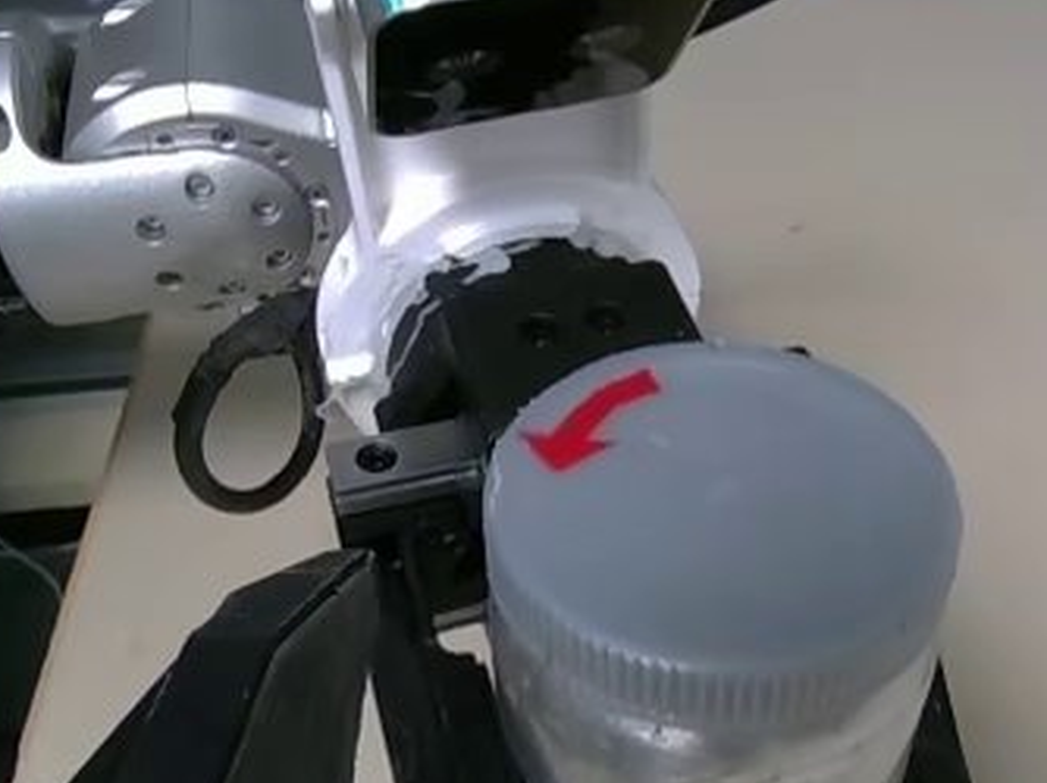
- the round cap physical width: 1.9 inches
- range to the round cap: 4.9 inches
